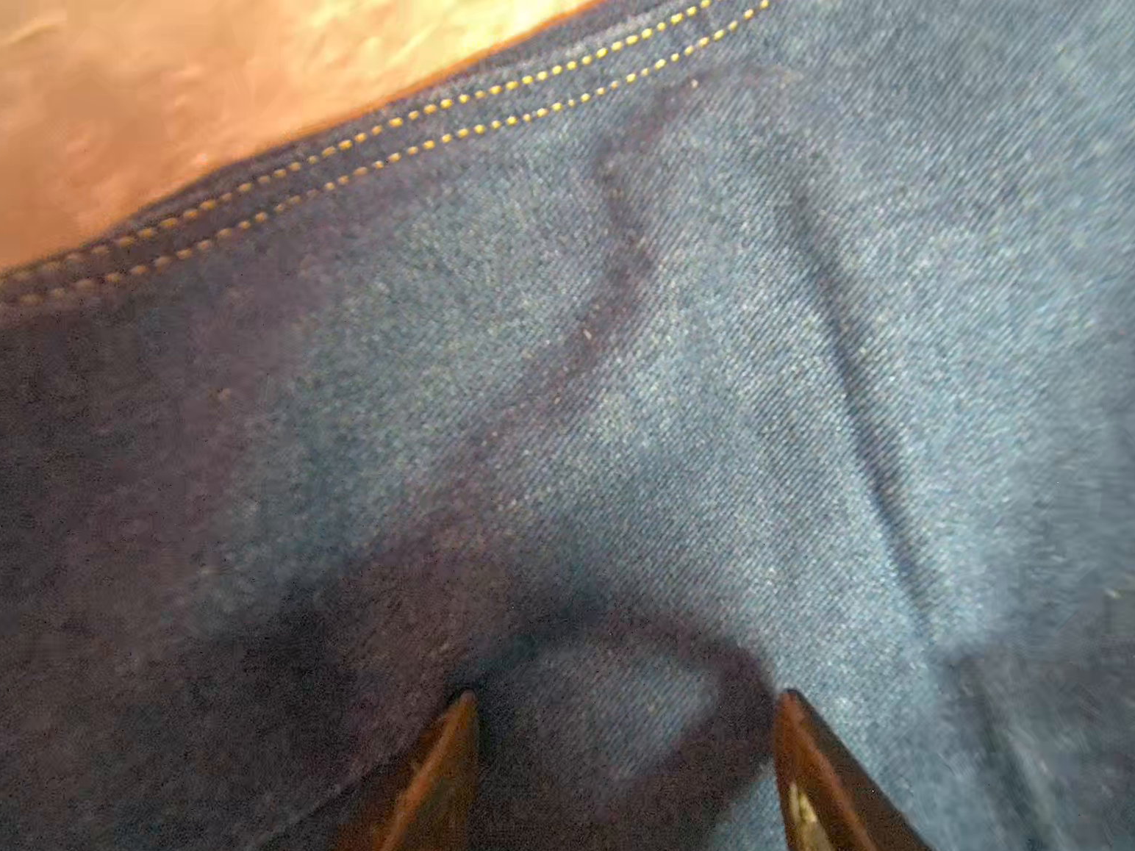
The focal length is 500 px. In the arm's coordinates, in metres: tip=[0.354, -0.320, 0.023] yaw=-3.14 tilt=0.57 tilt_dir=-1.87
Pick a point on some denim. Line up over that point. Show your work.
Denim: at (815, 369)
Where the gripper would land: (618, 714)
Offset right in the picture ≈ 0.037 m
Offset up in the picture ≈ 0.063 m
Picture right, in the arm's axes = (cos(yaw), sin(yaw)) = (cos(-3.14), sin(-3.14)) = (-1.000, -0.002)
Picture up, in the arm's axes = (-sin(yaw), cos(yaw)) = (0.002, -1.000)
Move = offset right × picture right + offset up × picture up = 0.037 × (-1.000, -0.002) + 0.063 × (0.002, -1.000) = (-0.037, -0.063) m
Goal = tip + move = (0.354, -0.320) + (-0.037, -0.063) = (0.317, -0.383) m
Length of the move = √((-0.037)² + (-0.063)²) = 0.073 m
Lined up before the move (within 0.02 m)? 0.073 ≥ 0.02, so no
